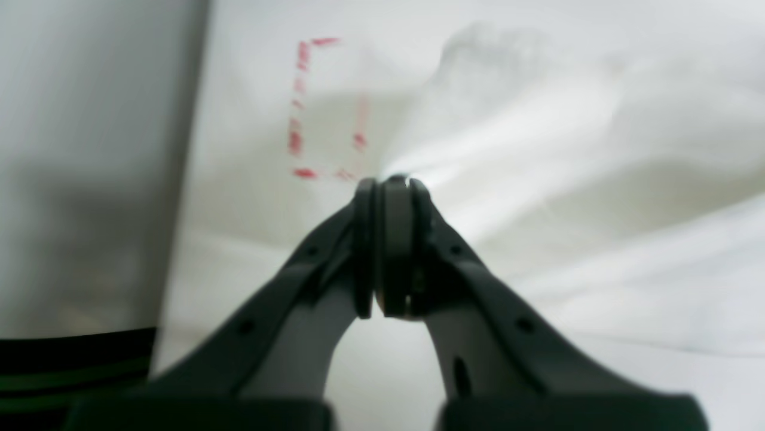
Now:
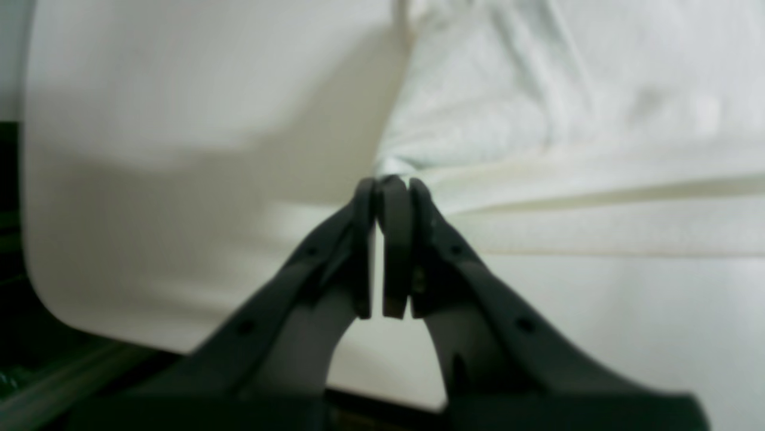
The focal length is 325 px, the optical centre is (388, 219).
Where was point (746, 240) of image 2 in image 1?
out of view
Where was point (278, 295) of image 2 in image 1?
on the gripper
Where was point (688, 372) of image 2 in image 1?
out of view
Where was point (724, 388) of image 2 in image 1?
out of view
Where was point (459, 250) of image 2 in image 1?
on the gripper
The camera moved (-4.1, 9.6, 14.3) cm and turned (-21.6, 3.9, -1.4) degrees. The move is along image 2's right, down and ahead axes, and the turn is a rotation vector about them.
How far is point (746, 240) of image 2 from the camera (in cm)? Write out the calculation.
Same point in image 1: out of view, so can't triangulate
Estimated depth ≈ 14.6 cm
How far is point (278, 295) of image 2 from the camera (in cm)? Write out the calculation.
Same point in image 1: it moves with the camera, so can't triangulate
Estimated depth ≈ 6.9 cm
